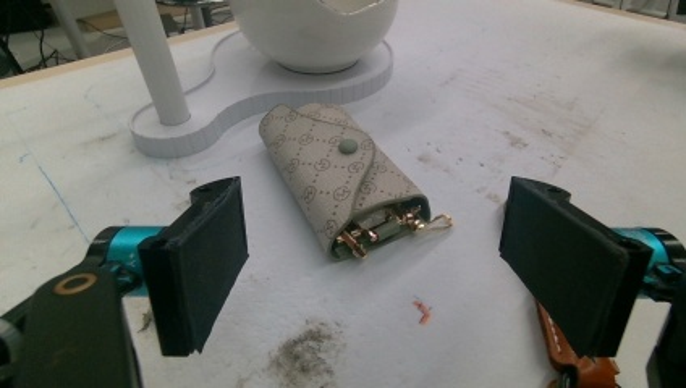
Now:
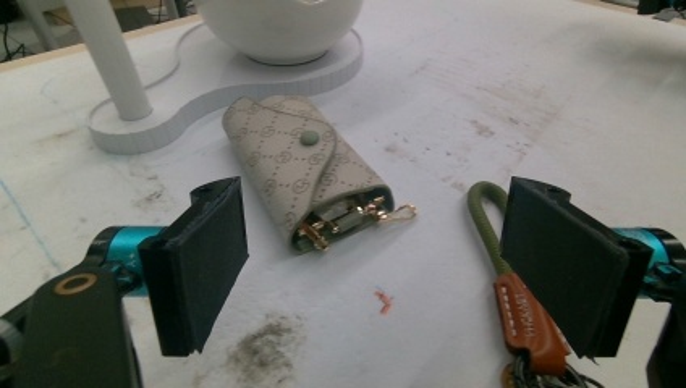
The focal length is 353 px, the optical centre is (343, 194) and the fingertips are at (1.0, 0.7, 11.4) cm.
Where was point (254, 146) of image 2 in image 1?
[293, 153]
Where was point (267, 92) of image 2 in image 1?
[301, 100]
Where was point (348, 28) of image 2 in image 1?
[380, 38]
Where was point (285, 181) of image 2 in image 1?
[325, 189]
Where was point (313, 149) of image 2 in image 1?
[352, 157]
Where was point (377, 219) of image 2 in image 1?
[414, 228]
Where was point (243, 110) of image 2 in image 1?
[281, 117]
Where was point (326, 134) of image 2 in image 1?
[364, 143]
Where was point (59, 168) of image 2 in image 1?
[103, 170]
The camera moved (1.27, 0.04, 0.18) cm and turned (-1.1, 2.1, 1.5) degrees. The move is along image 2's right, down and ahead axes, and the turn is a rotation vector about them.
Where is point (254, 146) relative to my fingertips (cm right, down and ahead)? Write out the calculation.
In image 1: (293, 153)
Lens distortion: small
Without the rotation = (293, 153) rotated by (1.1, -2.1, -1.5) degrees = (278, 147)
Shift in x = 278 − 254 = 24 px
Pixels from centre = 278 − 343 = -65 px
Depth = (focal length × move right − pixels from centre × move ahead) / shift = (353 × 1.27 − (-65) × 0.18) / 24 = (448.31 − (-11.7)) / 24 = 460.01 / 24 = 19.2 cm
Right of the camera = (x − centre x) × depth / focal length = (254 − 343) × 19.2 / 353 = -4.8 cm
Down from the camera = (y − centre y) × depth / focal length = (146 − 194) × 19.2 / 353 = -2.6 cm
Offset = (right, down, depth) − fingertips = (-4.8, -2.6, 19.2) − (1.0, 0.7, 11.4) = (-5.8, -3.3, 7.8) cm
Would closing now pinch that exact spot? no
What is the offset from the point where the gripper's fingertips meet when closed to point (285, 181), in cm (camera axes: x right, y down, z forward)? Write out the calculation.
In image 1: (325, 189)
Lens distortion: small
Without the rotation = (325, 189) rotated by (1.1, -2.1, -1.5) degrees = (312, 183)
Shift in x = 312 − 285 = 27 px
Pixels from centre = 312 − 343 = -31 px
Depth = (focal length × move right − pixels from centre × move ahead) / shift = (353 × 1.27 − (-31) × 0.18) / 27 = (448.31 − (-5.58)) / 27 = 453.89 / 27 = 16.8 cm
Right of the camera = (x − centre x) × depth / focal length = (285 − 343) × 16.8 / 353 = -2.8 cm
Down from the camera = (y − centre y) × depth / focal length = (181 − 194) × 16.8 / 353 = -0.6 cm
Offset = (right, down, depth) − fingertips = (-2.8, -0.6, 16.8) − (1.0, 0.7, 11.4) = (-3.8, -1.3, 5.4) cm
Would closing now pinch that exact spot? no
